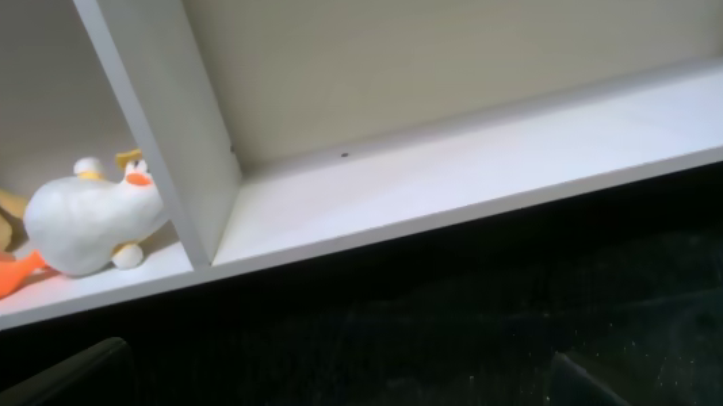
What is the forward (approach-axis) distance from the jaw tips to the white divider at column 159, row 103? ~21.9 centimeters
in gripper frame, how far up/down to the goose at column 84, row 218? 8.0 centimeters down
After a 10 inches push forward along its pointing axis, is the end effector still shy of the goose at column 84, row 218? no
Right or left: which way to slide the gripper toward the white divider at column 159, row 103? left
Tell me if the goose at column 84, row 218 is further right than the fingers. no
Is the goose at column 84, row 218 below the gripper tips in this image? no
